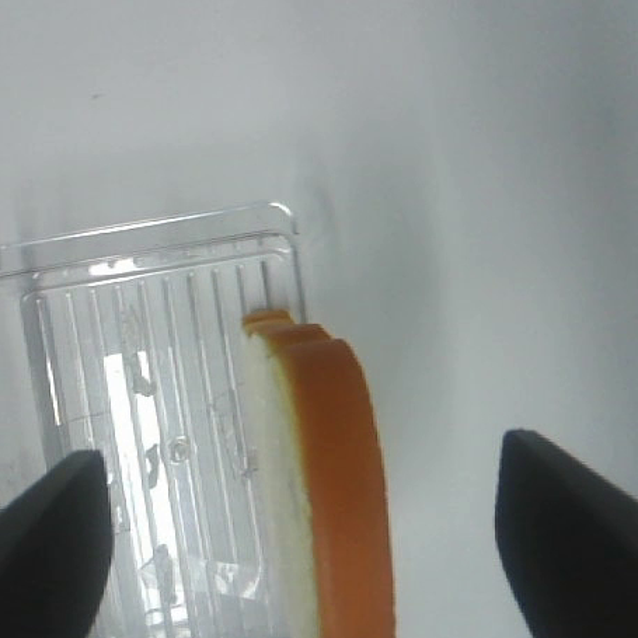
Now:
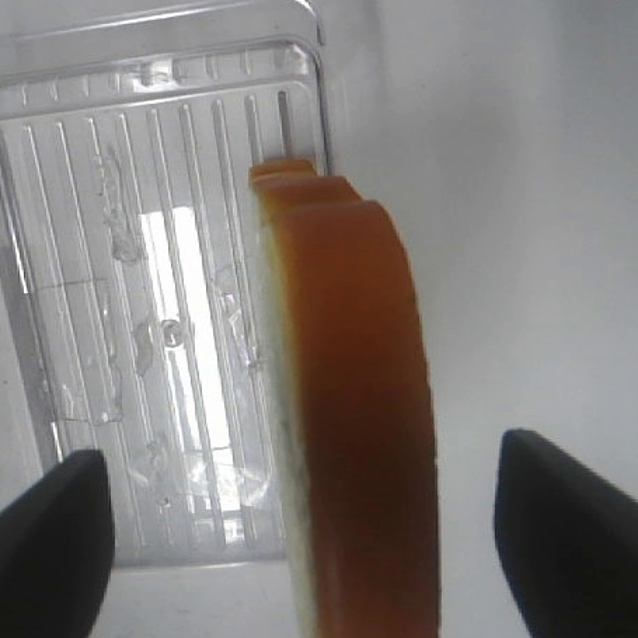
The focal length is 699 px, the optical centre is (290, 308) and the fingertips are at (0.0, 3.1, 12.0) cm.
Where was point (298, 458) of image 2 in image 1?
[300, 500]
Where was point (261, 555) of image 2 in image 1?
out of view
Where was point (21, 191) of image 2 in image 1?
[59, 343]
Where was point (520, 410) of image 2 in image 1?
[454, 500]
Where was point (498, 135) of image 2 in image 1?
[426, 286]
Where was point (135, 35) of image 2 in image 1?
[155, 232]
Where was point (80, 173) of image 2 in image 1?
[108, 327]
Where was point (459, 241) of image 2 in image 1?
[403, 367]
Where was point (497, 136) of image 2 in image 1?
[425, 287]
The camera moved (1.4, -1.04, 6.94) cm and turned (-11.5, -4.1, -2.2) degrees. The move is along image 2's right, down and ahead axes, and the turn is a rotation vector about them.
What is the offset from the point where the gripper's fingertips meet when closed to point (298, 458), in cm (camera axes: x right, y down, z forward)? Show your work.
Match in image 1: (300, 500)
Lens distortion: small
With the camera's turn undone = (300, 500) rotated by (11.5, 4.1, 2.2) degrees = (345, 357)
Disparity in y = 357 − 458 = -101 px
Pixels from centre = 357 − 308 = 49 px
Depth = (focal length × move down − pixels from centre × move ahead) / disparity = (699 × (-1.04) − 49 × 6.94) / (-101) = (-726.96 − 340.06) / (-101) = -1067.02 / (-101) = 10.6 cm
Right of the camera = (x − centre x) × depth / focal length = (298 − 290) × 10.6 / 699 = 0.1 cm
Down from the camera = (y − centre y) × depth / focal length = (458 − 308) × 10.6 / 699 = 2.3 cm
From the fingertips = (right, down, depth) − fingertips = (0.1, 2.3, 10.6) − (0.0, 3.1, 12.0) = (0.1, -0.8, -1.4) cm
If I closed now, would that point be between the fingertips? maybe
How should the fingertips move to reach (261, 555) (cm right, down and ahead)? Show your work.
Match in image 1: out of view, so can't triangulate
Depth by eye ≈ 26.7 cm
Right of the camera = (x − centre x) × depth / focal length = (261 − 290) × 26.7 / 699 = -1.1 cm
Down from the camera = (y − centre y) × depth / focal length = (555 − 308) × 26.7 / 699 = 9.4 cm
From the fingertips = (right, down, depth) − fingertips = (-1.1, 9.4, 26.7) − (0.0, 3.1, 12.0) = (-1.1, 6.3, 14.7) cm
If I closed now, would that point be between the fingertips? no
